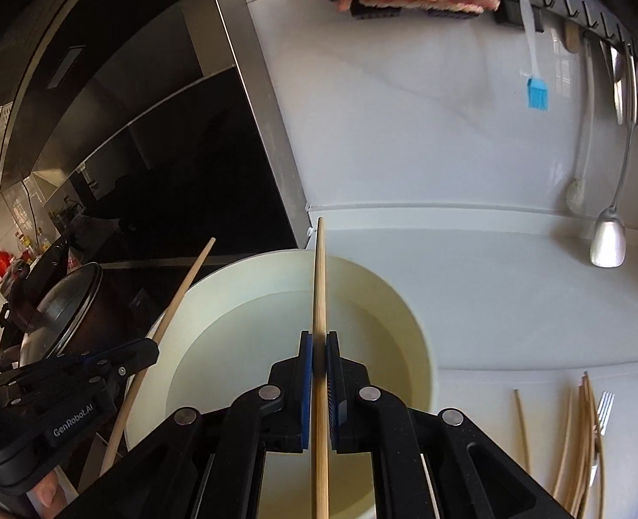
Compute the depth of the point at [370, 426] in camera coordinates. (in m)
Answer: About 0.064 meters from the camera.
Where along the depth axis is the point at [491, 306], counting from the camera in m?
Answer: 0.266 meters from the camera.
Tell me the distance between the camera and the point at [132, 153]. (in m)
Answer: It's about 0.339 meters away.
How far away does the point at [179, 384] sit from the point where this was shot in m?
Answer: Looks like 0.250 meters.
